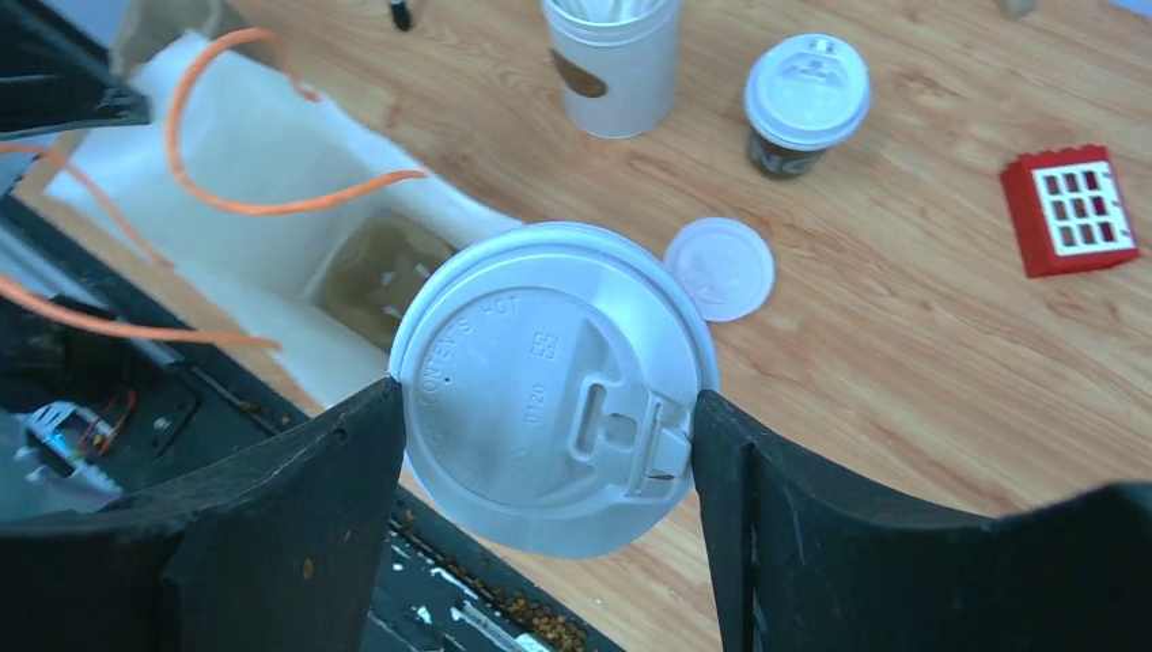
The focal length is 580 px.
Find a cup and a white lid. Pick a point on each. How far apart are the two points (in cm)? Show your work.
Cup: at (810, 87), depth ~ 43.0 cm
White lid: at (553, 366), depth ~ 14.6 cm
Difference in the image plane ~ 26.0 cm
Depth difference = 43.0 - 14.6 = 28.4 cm
Total distance = sqrt(difference in the image plane**2 + depth difference**2) = sqrt(26.0**2 + 28.4**2) = 38.5 cm
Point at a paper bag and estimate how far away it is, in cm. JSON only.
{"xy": [269, 141], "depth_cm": 32.4}
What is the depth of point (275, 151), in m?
0.327
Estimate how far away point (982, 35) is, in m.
0.530
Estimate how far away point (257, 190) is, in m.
0.333
